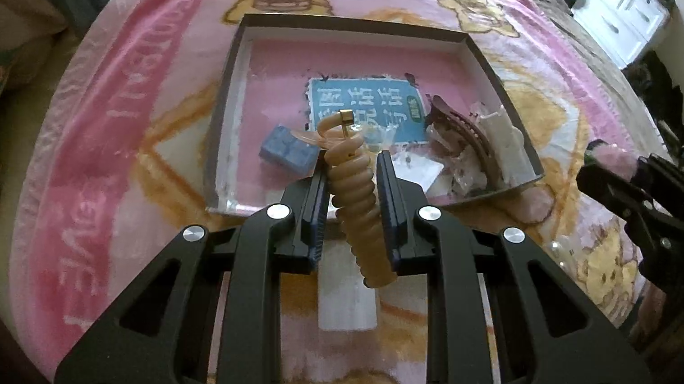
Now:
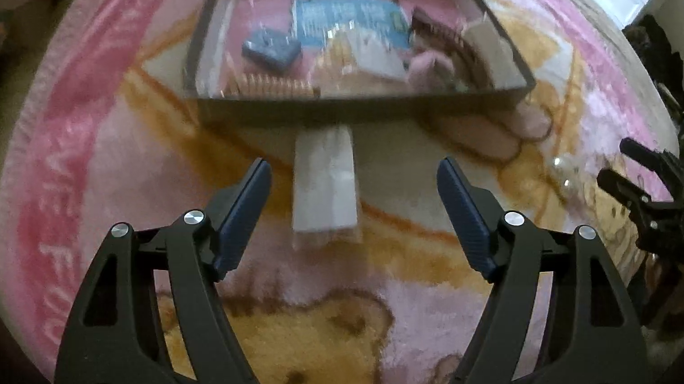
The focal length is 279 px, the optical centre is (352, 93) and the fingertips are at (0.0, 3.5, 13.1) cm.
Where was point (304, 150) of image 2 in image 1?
[326, 258]
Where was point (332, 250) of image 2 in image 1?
[353, 341]
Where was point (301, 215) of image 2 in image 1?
[325, 317]
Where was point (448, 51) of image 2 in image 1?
[463, 144]
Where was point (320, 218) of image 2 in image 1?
[342, 321]
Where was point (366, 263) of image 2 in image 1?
[381, 351]
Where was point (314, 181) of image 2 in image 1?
[337, 289]
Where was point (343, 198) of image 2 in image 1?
[364, 305]
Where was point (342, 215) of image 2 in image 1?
[362, 319]
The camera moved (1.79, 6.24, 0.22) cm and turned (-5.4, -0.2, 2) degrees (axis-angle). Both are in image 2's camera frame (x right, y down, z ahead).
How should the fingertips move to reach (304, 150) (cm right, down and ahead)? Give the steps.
Match in image 1: (326, 258)
Lens distortion: too large to triangulate
Depth by eye: about 17.9 cm
Right of the camera = (x - centre x) * depth / focal length = (304 - 352) * 17.9 / 279 = -3.1 cm
Down from the camera = (y - centre y) * depth / focal length = (150 - 93) * 17.9 / 279 = 3.7 cm
Offset = (right, down, depth) - fingertips = (-3.1, 3.7, 17.9) - (0.0, 3.5, 13.1) = (-3.1, 0.2, 4.8) cm
Is that point where the fingertips would close? no
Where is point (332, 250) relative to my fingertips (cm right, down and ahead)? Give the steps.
Match in image 1: (353, 341)
Lens distortion: too large to triangulate
Depth by eye: about 14.7 cm
Right of the camera: about -1.2 cm
Down from the camera: about 9.4 cm
Offset = (right, down, depth) - fingertips = (-1.2, 9.4, 14.7) - (0.0, 3.5, 13.1) = (-1.2, 5.9, 1.6) cm
Is that point where the fingertips would close? no
